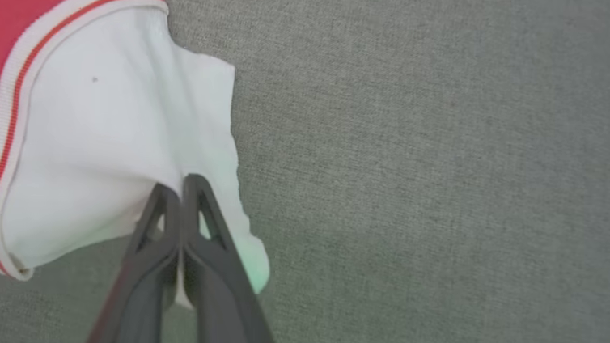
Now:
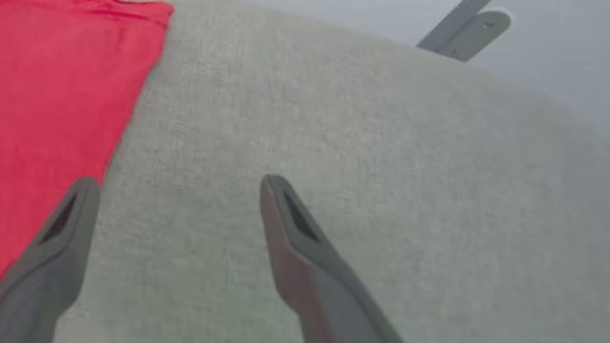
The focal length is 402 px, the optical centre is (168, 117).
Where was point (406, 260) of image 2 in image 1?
out of view
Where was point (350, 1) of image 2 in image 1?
out of view
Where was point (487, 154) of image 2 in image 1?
out of view
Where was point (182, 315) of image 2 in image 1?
out of view
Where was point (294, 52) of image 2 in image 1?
out of view
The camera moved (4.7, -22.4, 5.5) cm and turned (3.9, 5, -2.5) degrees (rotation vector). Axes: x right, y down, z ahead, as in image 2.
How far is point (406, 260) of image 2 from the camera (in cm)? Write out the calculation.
Same point in image 1: out of view, so can't triangulate
Depth ≈ 21.8 cm
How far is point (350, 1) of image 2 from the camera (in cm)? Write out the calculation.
Same point in image 1: out of view, so can't triangulate
Depth ≈ 41.9 cm
